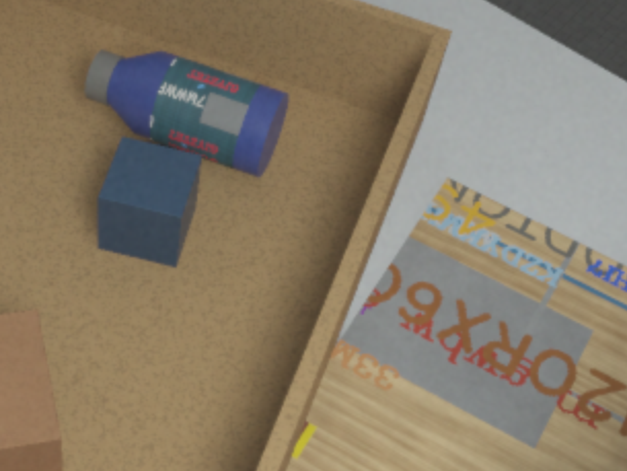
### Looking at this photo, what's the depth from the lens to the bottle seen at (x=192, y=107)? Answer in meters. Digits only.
0.673

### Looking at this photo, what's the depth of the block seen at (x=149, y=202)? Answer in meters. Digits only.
0.626

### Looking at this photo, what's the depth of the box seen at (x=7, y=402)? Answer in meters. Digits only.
0.545

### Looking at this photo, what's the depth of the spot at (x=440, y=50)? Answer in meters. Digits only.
0.689

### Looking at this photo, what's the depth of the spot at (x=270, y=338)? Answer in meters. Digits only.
0.639

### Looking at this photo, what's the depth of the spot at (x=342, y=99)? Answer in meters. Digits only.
0.754

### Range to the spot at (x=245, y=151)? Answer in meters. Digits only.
0.674

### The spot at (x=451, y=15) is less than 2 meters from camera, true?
yes

